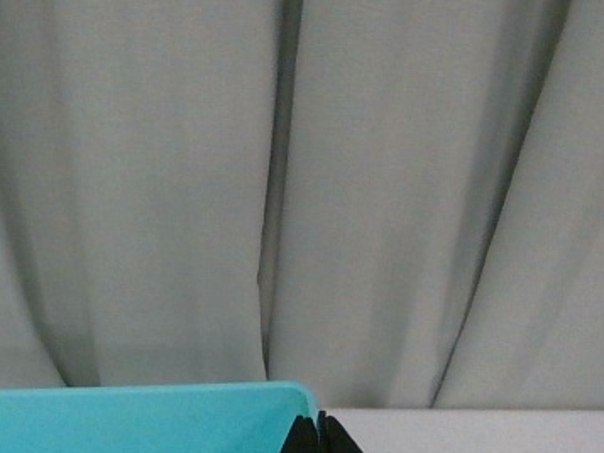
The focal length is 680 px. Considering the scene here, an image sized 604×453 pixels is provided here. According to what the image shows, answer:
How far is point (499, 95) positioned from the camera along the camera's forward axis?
37.1 centimetres

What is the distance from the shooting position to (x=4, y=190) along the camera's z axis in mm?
360

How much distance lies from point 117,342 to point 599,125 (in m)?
0.299

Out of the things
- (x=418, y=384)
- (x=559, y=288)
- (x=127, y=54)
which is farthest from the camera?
(x=418, y=384)

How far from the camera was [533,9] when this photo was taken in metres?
0.351

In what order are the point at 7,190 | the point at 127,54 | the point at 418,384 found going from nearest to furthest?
the point at 127,54
the point at 7,190
the point at 418,384

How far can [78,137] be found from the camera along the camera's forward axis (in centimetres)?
33.8

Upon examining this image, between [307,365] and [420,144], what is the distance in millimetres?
174

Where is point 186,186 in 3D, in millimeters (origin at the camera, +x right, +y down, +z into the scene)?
(-61, -21, 353)

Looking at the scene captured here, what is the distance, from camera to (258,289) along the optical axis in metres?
0.401

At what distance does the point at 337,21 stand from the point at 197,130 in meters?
0.084

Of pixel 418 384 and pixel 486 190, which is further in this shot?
pixel 418 384

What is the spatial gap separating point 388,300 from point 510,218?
87 mm

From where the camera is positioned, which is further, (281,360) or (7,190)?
(281,360)

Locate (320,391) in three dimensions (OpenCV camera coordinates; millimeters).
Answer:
(13, 117, 473)

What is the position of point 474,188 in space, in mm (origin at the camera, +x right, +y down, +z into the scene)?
(97, -21, 396)

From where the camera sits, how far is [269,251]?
1.309ft

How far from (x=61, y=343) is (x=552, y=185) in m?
0.314

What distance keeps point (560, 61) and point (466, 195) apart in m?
0.087

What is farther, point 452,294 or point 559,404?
point 559,404

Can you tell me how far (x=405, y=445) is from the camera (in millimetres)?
462

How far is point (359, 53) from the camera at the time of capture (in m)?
0.331

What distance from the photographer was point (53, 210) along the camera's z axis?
0.377 m
